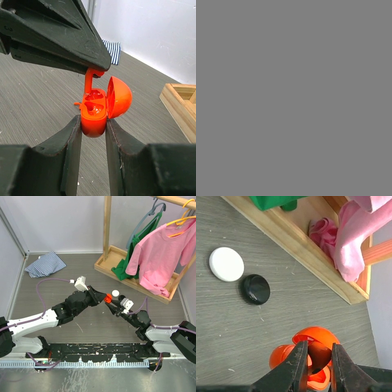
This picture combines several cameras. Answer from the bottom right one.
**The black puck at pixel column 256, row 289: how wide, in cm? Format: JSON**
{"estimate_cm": 4.5}

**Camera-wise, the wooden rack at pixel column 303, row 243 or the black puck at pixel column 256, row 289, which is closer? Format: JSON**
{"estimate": "black puck"}

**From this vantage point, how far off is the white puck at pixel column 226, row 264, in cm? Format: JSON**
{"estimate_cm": 32.9}

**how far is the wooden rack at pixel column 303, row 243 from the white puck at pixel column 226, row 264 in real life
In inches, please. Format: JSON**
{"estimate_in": 6.0}

